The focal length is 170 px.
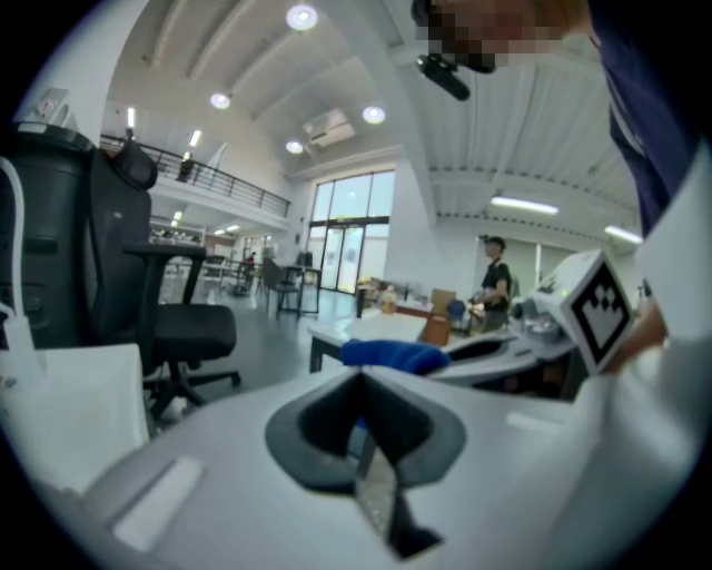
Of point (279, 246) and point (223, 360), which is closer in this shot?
point (223, 360)

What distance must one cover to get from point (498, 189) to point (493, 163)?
60.1 centimetres

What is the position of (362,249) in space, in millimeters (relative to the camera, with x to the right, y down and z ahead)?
(145, -1100, 5074)

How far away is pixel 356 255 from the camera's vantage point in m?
5.181

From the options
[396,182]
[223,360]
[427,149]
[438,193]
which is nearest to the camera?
[223,360]

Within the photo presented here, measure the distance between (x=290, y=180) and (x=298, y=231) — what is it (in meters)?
2.275

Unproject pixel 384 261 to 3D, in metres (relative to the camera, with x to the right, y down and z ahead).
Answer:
(0.725, -0.663, 4.437)

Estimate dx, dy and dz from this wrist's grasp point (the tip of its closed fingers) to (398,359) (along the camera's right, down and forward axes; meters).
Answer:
(0.026, 0.007, 0.019)

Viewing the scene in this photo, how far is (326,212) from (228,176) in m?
3.487

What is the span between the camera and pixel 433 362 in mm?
121

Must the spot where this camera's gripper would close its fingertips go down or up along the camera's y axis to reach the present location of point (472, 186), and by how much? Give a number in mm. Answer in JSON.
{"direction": "up", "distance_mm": 1772}

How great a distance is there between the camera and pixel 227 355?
1.451 ft

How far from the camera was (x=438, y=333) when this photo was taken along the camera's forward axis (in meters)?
1.685

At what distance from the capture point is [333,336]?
596mm

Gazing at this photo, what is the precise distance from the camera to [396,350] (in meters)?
0.137

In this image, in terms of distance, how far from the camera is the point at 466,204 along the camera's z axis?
117.40 inches

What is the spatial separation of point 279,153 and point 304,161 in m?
1.009

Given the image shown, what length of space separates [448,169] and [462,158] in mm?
320

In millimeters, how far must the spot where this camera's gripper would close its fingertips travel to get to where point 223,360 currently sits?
1330

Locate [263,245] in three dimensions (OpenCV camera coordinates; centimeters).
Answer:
(-345.6, -147.7, 559.3)

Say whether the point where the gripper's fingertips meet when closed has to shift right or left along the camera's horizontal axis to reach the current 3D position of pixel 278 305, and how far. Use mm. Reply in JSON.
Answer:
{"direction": "left", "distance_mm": 1101}

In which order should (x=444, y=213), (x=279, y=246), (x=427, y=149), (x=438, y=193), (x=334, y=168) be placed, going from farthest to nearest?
(x=279, y=246)
(x=334, y=168)
(x=444, y=213)
(x=438, y=193)
(x=427, y=149)

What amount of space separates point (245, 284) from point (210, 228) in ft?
10.606

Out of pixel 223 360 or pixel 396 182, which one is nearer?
pixel 223 360

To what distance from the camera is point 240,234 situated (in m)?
5.247

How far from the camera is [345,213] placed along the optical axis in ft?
17.516

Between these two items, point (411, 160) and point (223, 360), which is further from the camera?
point (411, 160)
